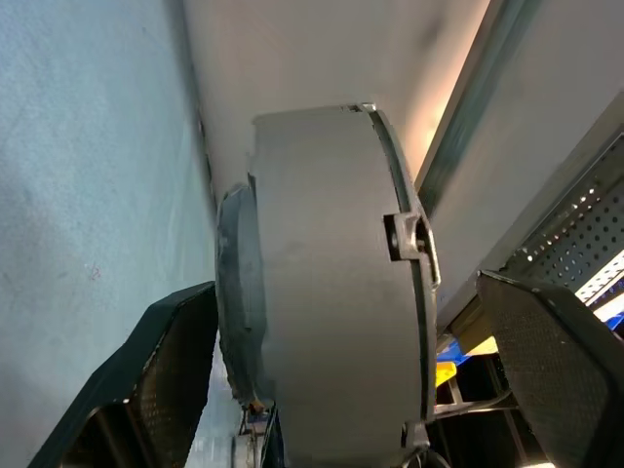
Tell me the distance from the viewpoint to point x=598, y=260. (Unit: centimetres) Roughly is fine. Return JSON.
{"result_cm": 60}
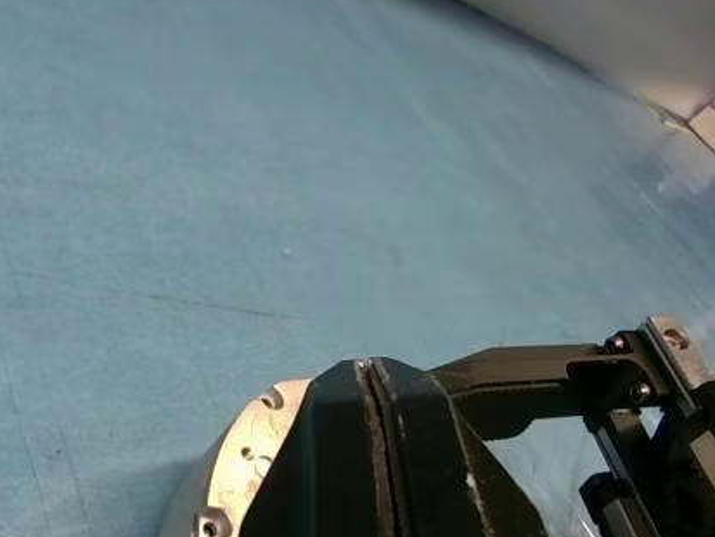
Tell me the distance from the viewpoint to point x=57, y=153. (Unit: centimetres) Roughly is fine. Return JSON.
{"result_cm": 21}
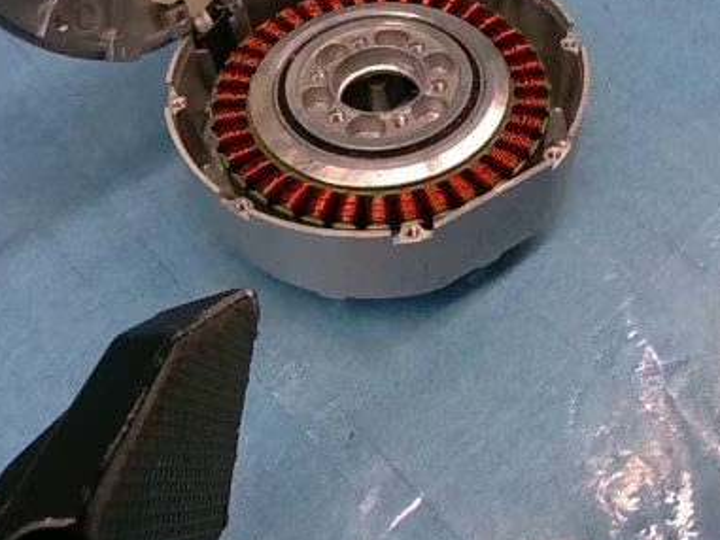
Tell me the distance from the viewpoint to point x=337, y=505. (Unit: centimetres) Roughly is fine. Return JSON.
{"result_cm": 15}
